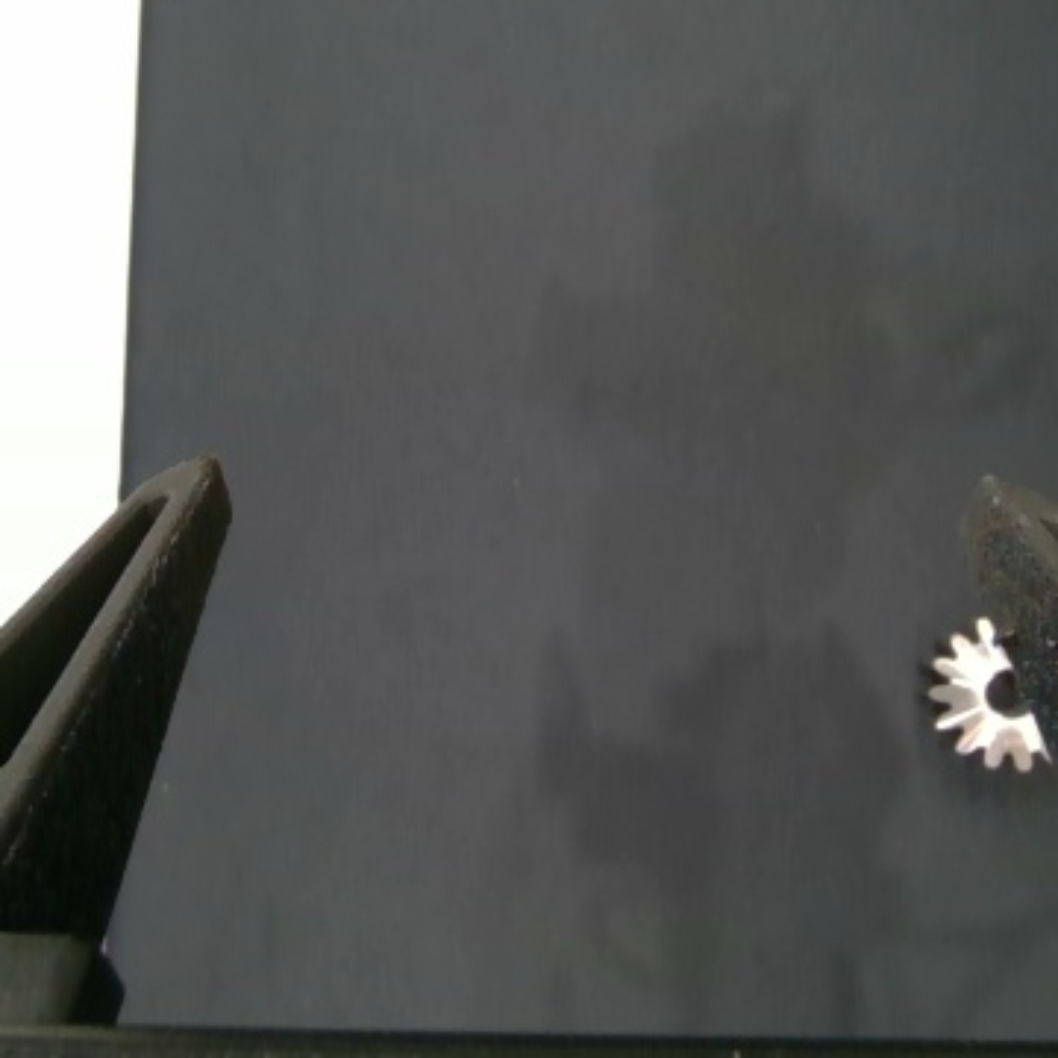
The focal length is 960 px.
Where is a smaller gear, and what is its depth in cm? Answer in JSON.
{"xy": [997, 733], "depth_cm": 32.0}
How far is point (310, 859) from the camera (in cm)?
40.0
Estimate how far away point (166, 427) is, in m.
0.44
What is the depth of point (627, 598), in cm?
37.9
